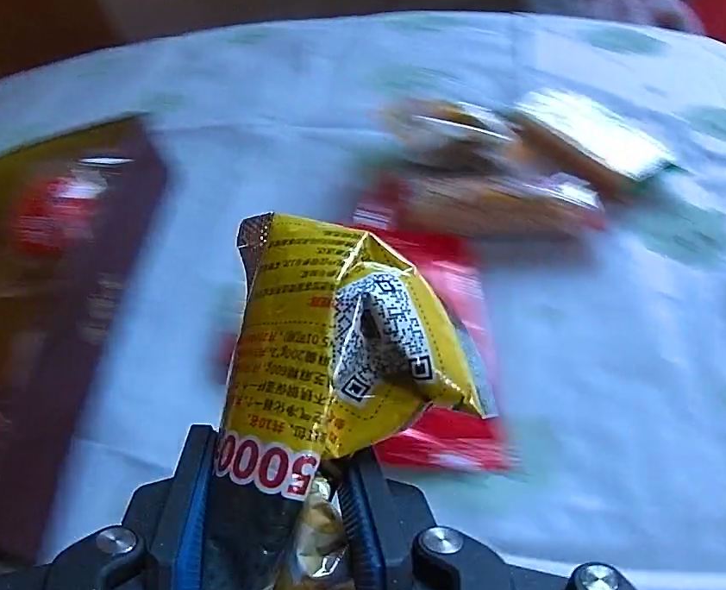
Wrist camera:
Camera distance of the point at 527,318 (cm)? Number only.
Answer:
23.7
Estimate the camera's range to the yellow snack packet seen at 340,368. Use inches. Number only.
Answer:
3.8
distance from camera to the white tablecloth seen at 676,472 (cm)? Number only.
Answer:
17.9
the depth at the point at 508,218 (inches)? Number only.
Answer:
10.1
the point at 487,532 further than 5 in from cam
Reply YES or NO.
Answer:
YES
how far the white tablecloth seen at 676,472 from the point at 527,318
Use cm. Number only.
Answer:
9.8
